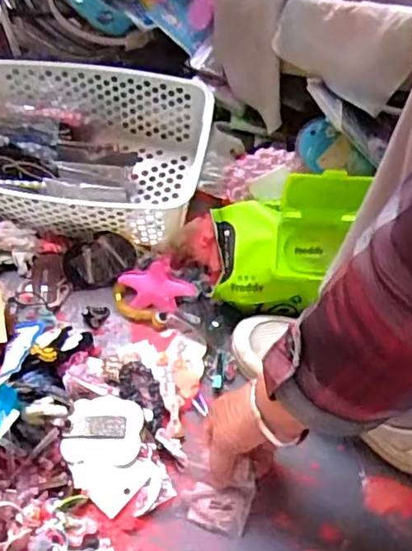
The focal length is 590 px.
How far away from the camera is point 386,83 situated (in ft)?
2.122

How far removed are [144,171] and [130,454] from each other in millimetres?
378

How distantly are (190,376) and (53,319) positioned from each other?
0.169m

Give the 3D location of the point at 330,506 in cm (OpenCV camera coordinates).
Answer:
(12.2, 22.8, 57.6)

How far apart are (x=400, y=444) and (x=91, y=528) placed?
12.10 inches

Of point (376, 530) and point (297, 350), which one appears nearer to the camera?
point (297, 350)

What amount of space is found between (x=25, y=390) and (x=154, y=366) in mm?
137

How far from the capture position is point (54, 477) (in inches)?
21.51

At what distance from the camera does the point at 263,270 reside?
24.41 inches

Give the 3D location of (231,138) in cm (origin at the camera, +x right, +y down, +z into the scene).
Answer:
(3.0, -16.9, 75.0)

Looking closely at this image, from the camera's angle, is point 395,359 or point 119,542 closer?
point 395,359

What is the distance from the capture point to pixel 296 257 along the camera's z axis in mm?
616

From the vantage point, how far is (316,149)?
69.2cm

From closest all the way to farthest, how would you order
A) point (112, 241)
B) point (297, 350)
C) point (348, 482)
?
point (297, 350) → point (348, 482) → point (112, 241)

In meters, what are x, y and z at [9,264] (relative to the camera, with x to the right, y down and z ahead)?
(-0.232, -0.013, 0.684)

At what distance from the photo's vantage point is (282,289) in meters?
0.634

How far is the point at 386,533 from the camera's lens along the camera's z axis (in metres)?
0.571

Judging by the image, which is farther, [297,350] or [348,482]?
[348,482]

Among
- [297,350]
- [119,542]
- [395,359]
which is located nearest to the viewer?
[395,359]

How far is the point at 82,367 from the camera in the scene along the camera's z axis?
0.591 m

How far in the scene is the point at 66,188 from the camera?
68.8 centimetres

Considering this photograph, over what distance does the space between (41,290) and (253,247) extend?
245mm

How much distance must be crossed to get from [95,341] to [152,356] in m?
0.065
